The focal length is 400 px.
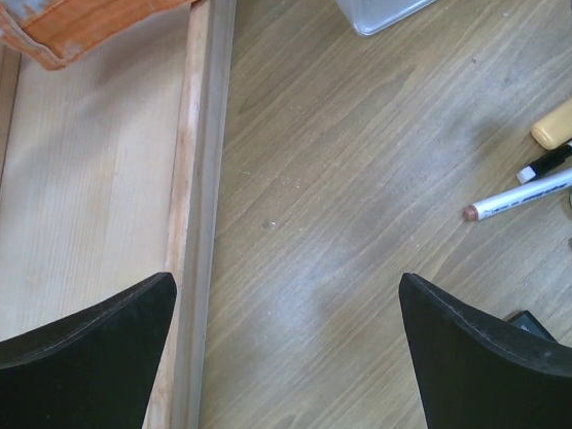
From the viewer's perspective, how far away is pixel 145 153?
36.9cm

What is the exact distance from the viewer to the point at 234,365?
1.056 feet

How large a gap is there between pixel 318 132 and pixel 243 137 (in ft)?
0.216

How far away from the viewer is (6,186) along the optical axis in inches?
15.63

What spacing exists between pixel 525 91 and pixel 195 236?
0.915ft

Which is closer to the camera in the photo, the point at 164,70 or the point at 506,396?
the point at 506,396

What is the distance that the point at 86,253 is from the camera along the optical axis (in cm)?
36.5

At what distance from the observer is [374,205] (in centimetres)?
31.9

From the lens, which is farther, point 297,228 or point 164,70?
point 164,70

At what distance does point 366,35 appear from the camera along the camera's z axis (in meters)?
0.340

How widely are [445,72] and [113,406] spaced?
1.070 ft

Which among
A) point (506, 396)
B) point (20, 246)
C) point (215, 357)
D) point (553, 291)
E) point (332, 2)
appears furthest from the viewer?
point (20, 246)

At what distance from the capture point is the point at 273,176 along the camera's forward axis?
1.123ft

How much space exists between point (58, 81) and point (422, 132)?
1.140 ft

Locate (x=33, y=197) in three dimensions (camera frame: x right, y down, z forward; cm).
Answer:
(-23.8, -1.6, 38.8)

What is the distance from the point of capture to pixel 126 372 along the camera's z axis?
0.366ft

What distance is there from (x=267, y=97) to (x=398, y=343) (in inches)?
9.09

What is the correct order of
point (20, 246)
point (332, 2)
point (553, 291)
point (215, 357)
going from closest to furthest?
1. point (553, 291)
2. point (215, 357)
3. point (332, 2)
4. point (20, 246)

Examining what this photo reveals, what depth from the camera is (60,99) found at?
0.401m

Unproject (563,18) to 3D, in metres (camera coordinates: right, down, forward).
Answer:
(0.218, -0.154, 0.311)

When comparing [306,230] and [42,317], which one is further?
[42,317]

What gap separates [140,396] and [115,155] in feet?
0.979

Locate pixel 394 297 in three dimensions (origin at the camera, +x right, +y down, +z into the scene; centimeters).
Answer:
(8.3, 6.4, 30.3)
